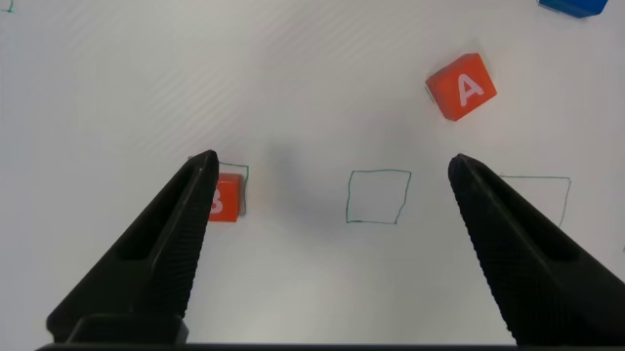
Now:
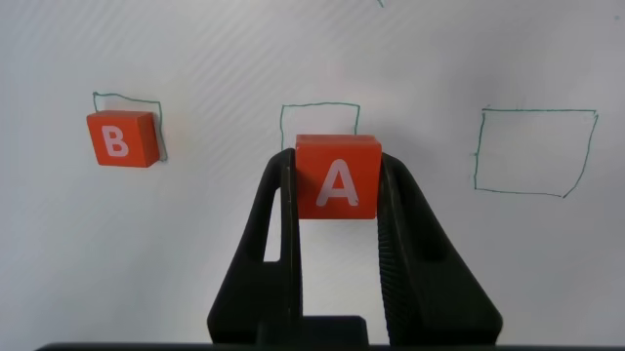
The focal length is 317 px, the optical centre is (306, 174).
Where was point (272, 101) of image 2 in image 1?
[344, 168]
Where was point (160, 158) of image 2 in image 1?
[240, 213]
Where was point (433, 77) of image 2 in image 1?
[463, 153]
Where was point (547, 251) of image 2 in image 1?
hidden
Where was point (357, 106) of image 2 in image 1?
[409, 173]
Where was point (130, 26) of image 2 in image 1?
[235, 106]
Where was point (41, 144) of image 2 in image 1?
[126, 200]
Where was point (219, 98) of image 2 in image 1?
[301, 164]
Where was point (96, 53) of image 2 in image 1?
[199, 124]
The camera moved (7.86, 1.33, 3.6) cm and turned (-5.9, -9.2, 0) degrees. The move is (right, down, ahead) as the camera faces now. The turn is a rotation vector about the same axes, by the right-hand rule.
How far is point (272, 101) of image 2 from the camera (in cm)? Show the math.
In image 1: (344, 168)
Lens distortion: small
With the camera's turn undone = (344, 168) rotated by (5.9, 9.2, 0) degrees = (398, 134)
Shift in x = 398 - 272 = 126 px
Pixels from centre = 398 - 306 = 92 px
Depth = (focal length * move right - pixels from centre * move ahead) / shift = (317 * 7.86 - 92 * 3.6) / 126 = (2491.62 - 331.2) / 126 = 2160.42 / 126 = 17.1 cm
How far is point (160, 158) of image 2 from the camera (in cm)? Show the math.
In image 1: (240, 213)
Lens distortion: small
With the camera's turn undone = (240, 213) rotated by (5.9, 9.2, 0) degrees = (292, 180)
Shift in x = 292 - 160 = 132 px
Pixels from centre = 292 - 306 = -14 px
Depth = (focal length * move right - pixels from centre * move ahead) / shift = (317 * 7.86 - (-14) * 3.6) / 132 = (2491.62 - (-50.4)) / 132 = 2542.02 / 132 = 19.3 cm
